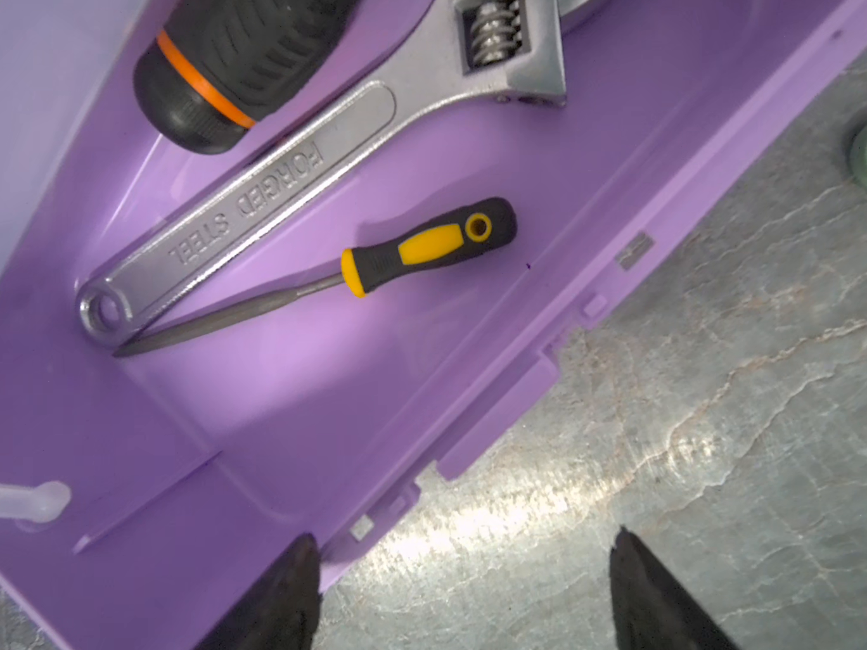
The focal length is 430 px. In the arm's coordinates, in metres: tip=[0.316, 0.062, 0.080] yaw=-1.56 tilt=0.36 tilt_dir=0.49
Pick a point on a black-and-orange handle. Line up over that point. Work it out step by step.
Black-and-orange handle: at (253, 29)
Where the gripper would land: (493, 434)
Gap right in the image ~ -0.062 m
Gap up in the image ~ 0.119 m
Image right, in the arm's axes = (cos(yaw), sin(yaw)) = (cos(-1.56), sin(-1.56)) = (0.011, -1.000)
Image up, in the arm's axes = (-sin(yaw), cos(yaw)) = (1.000, 0.011)
Move = gap right * image right + gap up * image up = -0.062 * (0.011, -1.000) + 0.119 * (1.000, 0.011) = (0.118, 0.063) m
Target = tip + move = (0.316, 0.062) + (0.118, 0.063) = (0.434, 0.125) m
Distance to move = sqrt(0.118**2 + 0.063**2) = 0.134 m
Lined up already (within 0.02 m)? 0.134 >= 0.02, so no
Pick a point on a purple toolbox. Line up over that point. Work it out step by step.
Purple toolbox: at (253, 435)
Where the gripper would land: (493, 434)
Gap right in the image ~ -0.099 m
Gap up in the image ~ -0.006 m
Image right, in the arm's axes = (cos(yaw), sin(yaw)) = (cos(-1.56), sin(-1.56)) = (0.011, -1.000)
Image up, in the arm's axes = (-sin(yaw), cos(yaw)) = (1.000, 0.011)
Move = gap right * image right + gap up * image up = -0.099 * (0.011, -1.000) + (-0.006) * (1.000, 0.011) = (-0.007, 0.099) m
Target = tip + move = (0.316, 0.062) + (-0.007, 0.099) = (0.309, 0.161) m
Distance to move = sqrt((-0.007)**2 + 0.099**2) = 0.099 m
Lined up already (within 0.02 m)? 0.099 >= 0.02, so no
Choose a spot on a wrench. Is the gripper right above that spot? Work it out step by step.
Wrench: at (481, 47)
Where the gripper would land: (493, 434)
Gap right in the image ~ -0.004 m
Gap up in the image ~ 0.121 m
Image right, in the arm's axes = (cos(yaw), sin(yaw)) = (cos(-1.56), sin(-1.56)) = (0.011, -1.000)
Image up, in the arm's axes = (-sin(yaw), cos(yaw)) = (1.000, 0.011)
Move = gap right * image right + gap up * image up = -0.004 * (0.011, -1.000) + 0.121 * (1.000, 0.011) = (0.121, 0.005) m
Target = tip + move = (0.316, 0.062) + (0.121, 0.005) = (0.437, 0.067) m
Distance to move = sqrt(0.121**2 + 0.005**2) = 0.121 m
Lined up (within 0.02 m)? 0.121 >= 0.02, so no
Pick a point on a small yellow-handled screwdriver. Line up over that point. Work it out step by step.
Small yellow-handled screwdriver: at (473, 229)
Where the gripper would land: (493, 434)
Gap right in the image ~ -0.006 m
Gap up in the image ~ 0.071 m
Image right, in the arm's axes = (cos(yaw), sin(yaw)) = (cos(-1.56), sin(-1.56)) = (0.011, -1.000)
Image up, in the arm's axes = (-sin(yaw), cos(yaw)) = (1.000, 0.011)
Move = gap right * image right + gap up * image up = -0.006 * (0.011, -1.000) + 0.071 * (1.000, 0.011) = (0.071, 0.007) m
Target = tip + move = (0.316, 0.062) + (0.071, 0.007) = (0.387, 0.069) m
Distance to move = sqrt(0.071**2 + 0.007**2) = 0.071 m
Lined up already (within 0.02 m)? 0.071 >= 0.02, so no
